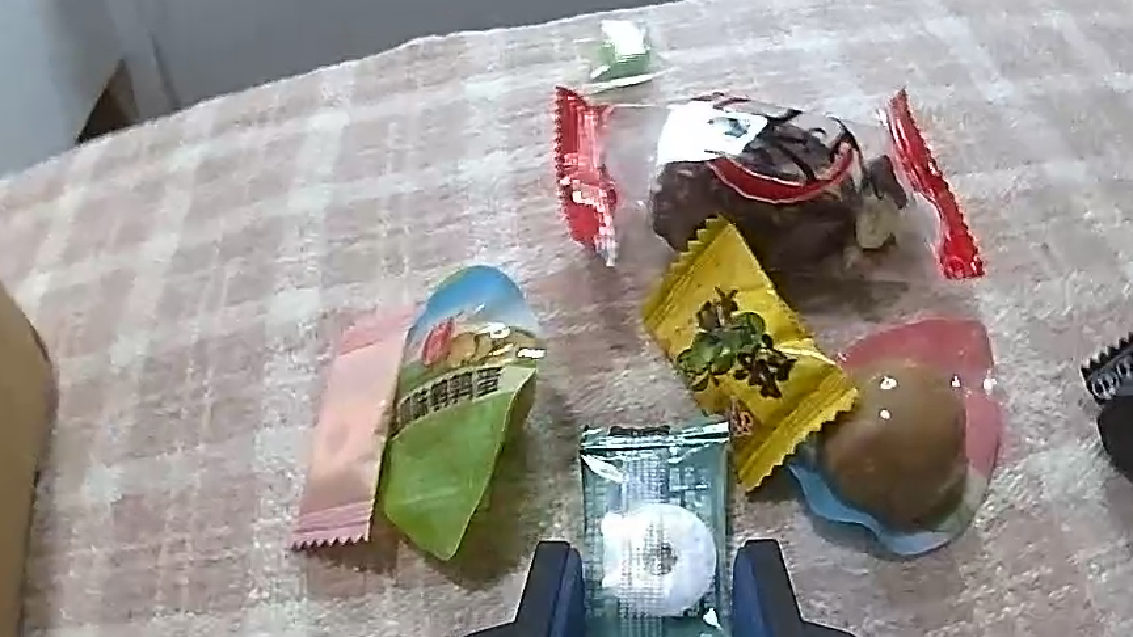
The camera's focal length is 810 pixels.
### Reading the picture downward from its upper edge, which comes last, the teal mint candy packet at (655,490) or the yellow candy at (720,319)?
the teal mint candy packet

### After applying np.flipud to the image, which would appear lower, the teal mint candy packet at (655,490) or the yellow candy at (720,319)?
the yellow candy

